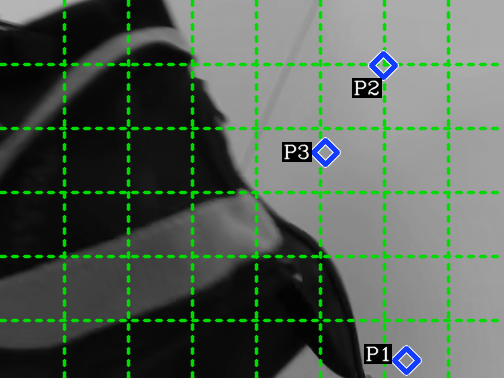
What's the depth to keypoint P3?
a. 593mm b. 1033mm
a
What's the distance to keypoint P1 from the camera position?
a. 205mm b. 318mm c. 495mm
c
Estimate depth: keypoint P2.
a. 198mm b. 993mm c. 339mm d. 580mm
d
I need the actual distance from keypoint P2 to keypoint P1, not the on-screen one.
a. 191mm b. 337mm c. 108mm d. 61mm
b
